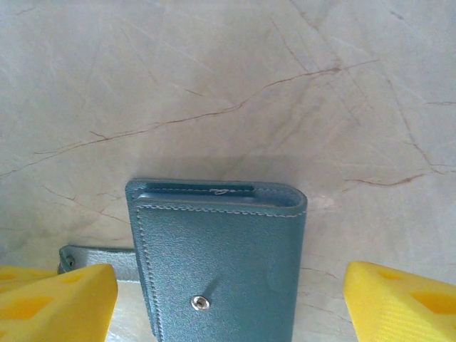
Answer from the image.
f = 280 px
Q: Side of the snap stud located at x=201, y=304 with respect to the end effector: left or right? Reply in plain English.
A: Relative to my fingers, the snap stud located at x=201, y=304 is on my left.
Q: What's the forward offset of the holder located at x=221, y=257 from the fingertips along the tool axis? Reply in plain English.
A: Ignoring sideways offset, the holder located at x=221, y=257 is ahead of the fingertips along the gripper's axis by 2.0 centimeters.
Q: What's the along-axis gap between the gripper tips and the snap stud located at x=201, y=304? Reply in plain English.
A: To be level with the snap stud located at x=201, y=304, the gripper must still advance 2.1 centimeters.
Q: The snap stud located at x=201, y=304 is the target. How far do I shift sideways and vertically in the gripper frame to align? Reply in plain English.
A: To center the snap stud located at x=201, y=304 on the tool axis, the gripper moves 1.2 centimeters left and 3.9 centimeters down.
